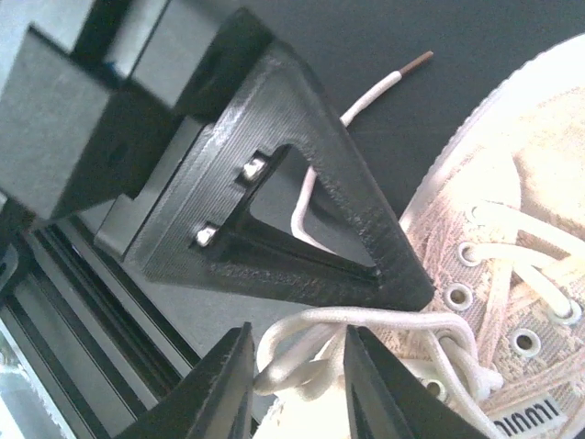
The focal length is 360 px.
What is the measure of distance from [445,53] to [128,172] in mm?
178

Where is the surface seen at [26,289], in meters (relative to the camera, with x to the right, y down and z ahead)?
(-0.187, 0.049, 0.247)

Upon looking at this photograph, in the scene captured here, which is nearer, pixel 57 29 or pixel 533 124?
pixel 57 29

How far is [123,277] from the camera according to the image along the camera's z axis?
22.8 cm

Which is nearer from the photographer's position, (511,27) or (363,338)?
(363,338)

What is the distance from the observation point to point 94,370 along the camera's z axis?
8.59 inches

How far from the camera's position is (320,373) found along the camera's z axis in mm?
113

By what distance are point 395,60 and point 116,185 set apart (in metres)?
0.171

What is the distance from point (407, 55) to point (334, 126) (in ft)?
0.471

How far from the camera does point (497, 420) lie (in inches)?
4.27

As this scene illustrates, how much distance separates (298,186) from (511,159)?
10.5 centimetres

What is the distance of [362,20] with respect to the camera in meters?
0.206

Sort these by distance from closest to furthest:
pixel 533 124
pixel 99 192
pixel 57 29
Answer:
1. pixel 57 29
2. pixel 99 192
3. pixel 533 124

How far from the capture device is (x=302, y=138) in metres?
0.079

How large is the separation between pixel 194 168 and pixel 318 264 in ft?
0.152

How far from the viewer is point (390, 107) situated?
192 mm

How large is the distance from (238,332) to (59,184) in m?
0.050

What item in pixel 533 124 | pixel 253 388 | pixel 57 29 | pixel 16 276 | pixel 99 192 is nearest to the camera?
pixel 57 29

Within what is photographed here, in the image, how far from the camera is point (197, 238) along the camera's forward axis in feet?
0.291

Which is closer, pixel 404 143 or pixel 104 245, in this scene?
pixel 104 245

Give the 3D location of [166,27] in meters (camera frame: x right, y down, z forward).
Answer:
(-0.019, -0.028, 0.052)

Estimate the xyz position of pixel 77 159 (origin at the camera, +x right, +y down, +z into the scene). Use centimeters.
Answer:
(-3.6, -1.0, 6.0)

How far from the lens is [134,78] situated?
5.6 cm
